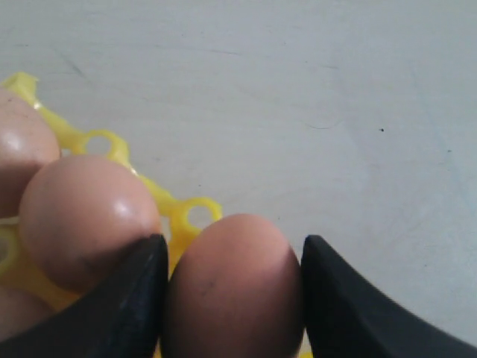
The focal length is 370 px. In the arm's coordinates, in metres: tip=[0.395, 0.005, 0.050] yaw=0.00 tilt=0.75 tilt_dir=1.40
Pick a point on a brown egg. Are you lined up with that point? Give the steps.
Brown egg: pixel (232, 291)
Spot straight below the gripper: (235, 260)
Offset right in the picture ≈ -0.005 m
Offset up in the picture ≈ -0.011 m
Picture right, in the arm's axes = (cos(yaw), sin(yaw)) = (cos(0.00), sin(0.00)) = (1.000, 0.000)
Picture up, in the arm's axes = (-sin(yaw), cos(yaw)) = (0.000, 1.000)
Move = offset right × picture right + offset up × picture up = -0.005 × (1.000, 0.000) + (-0.011) × (0.000, 1.000) = (-0.005, -0.011) m
Goal = tip + move = (0.395, 0.005) + (-0.005, -0.011) = (0.390, -0.006) m
Length of the move = √((-0.005)² + (-0.011)²) = 0.012 m
Lined up (within 0.02 m)? 0.012 < 0.02, so yes
